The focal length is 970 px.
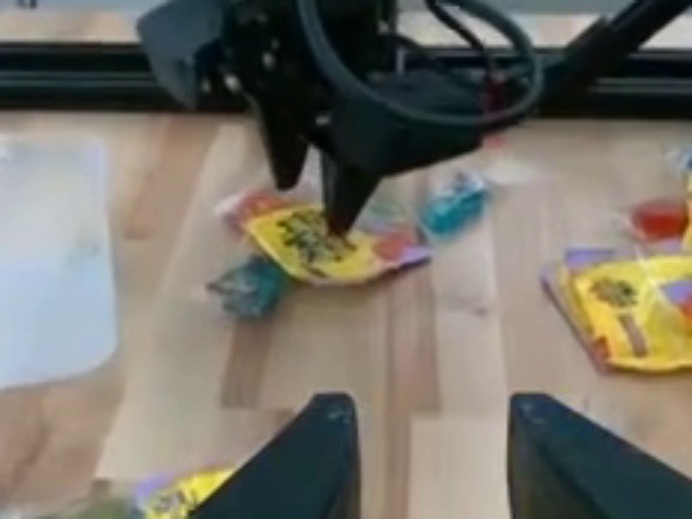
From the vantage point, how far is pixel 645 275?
482 millimetres

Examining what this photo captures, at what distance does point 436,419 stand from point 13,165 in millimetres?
265

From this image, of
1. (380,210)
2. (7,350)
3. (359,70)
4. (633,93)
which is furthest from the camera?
(633,93)

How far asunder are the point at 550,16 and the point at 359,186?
37.2cm

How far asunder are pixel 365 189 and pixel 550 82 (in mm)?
227

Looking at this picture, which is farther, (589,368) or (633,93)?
(633,93)

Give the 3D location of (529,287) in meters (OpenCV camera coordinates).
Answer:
(0.095, 0.015, 0.501)

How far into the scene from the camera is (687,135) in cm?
63.0

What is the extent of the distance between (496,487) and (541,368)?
0.252 feet

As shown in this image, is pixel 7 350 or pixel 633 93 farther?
pixel 633 93

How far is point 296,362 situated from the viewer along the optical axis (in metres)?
0.458

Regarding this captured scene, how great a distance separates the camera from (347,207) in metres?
0.480

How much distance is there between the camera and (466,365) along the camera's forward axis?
0.454m

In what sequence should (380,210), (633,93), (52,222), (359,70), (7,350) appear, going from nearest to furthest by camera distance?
(359,70)
(7,350)
(52,222)
(380,210)
(633,93)

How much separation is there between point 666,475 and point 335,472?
0.028 metres

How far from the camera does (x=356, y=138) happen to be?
39.9 centimetres

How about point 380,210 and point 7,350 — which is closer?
point 7,350

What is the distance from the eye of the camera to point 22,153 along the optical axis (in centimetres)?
52.0

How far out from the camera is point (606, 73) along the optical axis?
25.25 inches

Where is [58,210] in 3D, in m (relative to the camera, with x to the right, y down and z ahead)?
(-0.155, -0.026, 0.520)

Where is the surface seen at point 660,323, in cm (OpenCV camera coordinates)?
(14.9, 3.0, 45.6)

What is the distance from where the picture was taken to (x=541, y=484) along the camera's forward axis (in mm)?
91

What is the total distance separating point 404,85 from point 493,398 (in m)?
0.145
